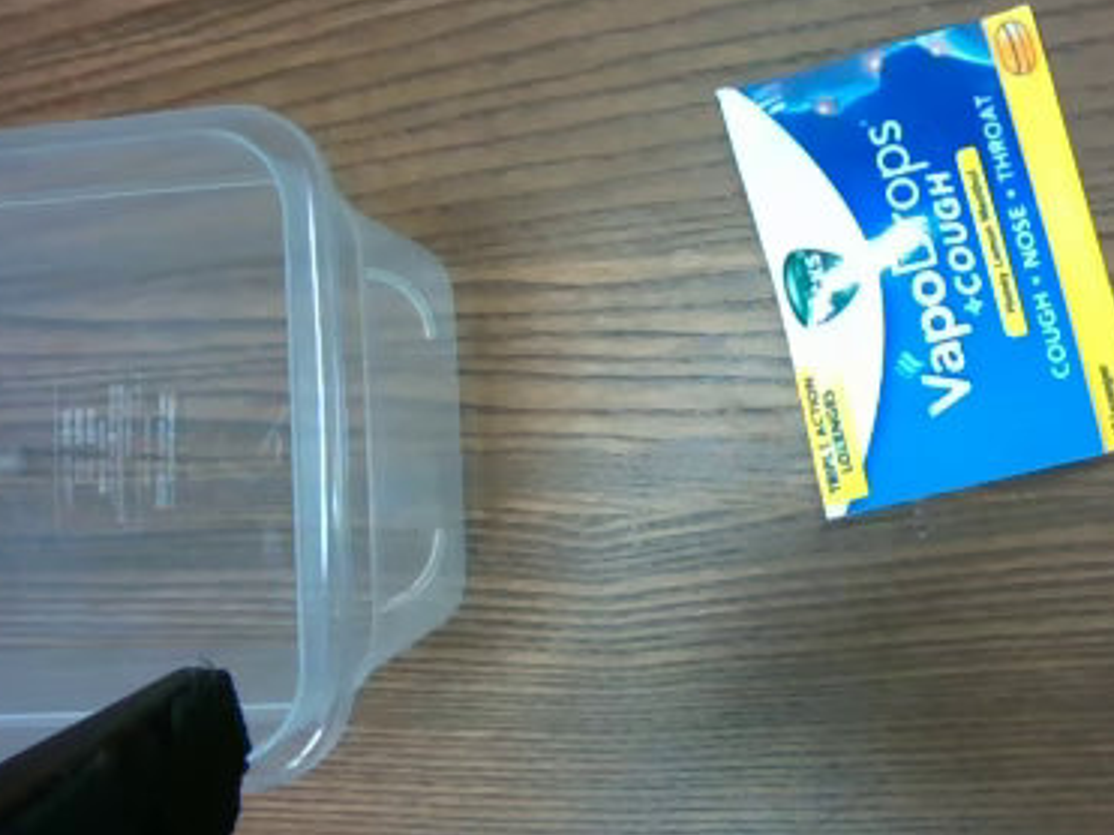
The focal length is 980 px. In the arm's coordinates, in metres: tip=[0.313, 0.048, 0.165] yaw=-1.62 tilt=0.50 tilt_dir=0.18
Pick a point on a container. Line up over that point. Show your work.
Container: pixel (103, 388)
Spot straight below the gripper: (769, 530)
Gap right in the image ≈ -0.206 m
Gap up in the image ≈ 0.038 m
Image right, in the arm's axes = (cos(yaw), sin(yaw)) = (cos(-1.62), sin(-1.62)) = (-0.049, -0.999)
Image up, in the arm's axes = (-sin(yaw), cos(yaw)) = (0.999, -0.049)
Move = gap right · image right + gap up · image up = -0.206 · (-0.049, -0.999) + 0.038 · (0.999, -0.049) = (0.048, 0.204) m
Goal = tip + move = (0.313, 0.048) + (0.048, 0.204) = (0.361, 0.252) m
Length of the move = √(0.048² + 0.204²) = 0.210 m
Lined up to begin with (within 0.02 m)? 0.210 ≥ 0.02, so no
